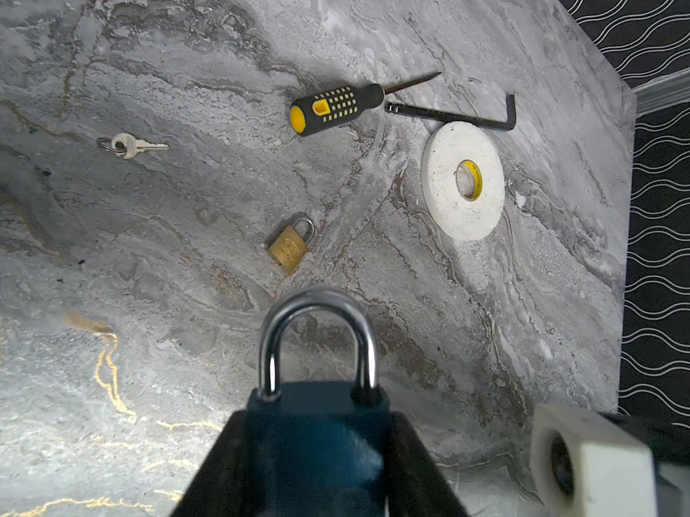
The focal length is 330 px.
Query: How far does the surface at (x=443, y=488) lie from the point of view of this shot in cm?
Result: Approximately 7.4 cm.
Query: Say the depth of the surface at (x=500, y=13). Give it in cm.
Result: 41.5 cm from the camera.
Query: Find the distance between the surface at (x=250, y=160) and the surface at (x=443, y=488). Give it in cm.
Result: Around 22.2 cm, point to point.
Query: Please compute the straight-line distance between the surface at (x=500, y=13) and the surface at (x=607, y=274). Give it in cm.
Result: My estimate is 38.8 cm.
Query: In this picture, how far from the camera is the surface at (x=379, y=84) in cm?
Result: The surface at (x=379, y=84) sits about 28.6 cm away.
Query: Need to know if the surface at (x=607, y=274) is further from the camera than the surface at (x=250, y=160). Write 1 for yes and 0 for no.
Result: 1
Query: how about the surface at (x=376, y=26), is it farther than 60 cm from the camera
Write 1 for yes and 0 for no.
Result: 0
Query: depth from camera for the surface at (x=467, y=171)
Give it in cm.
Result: I'd estimate 36.6 cm.
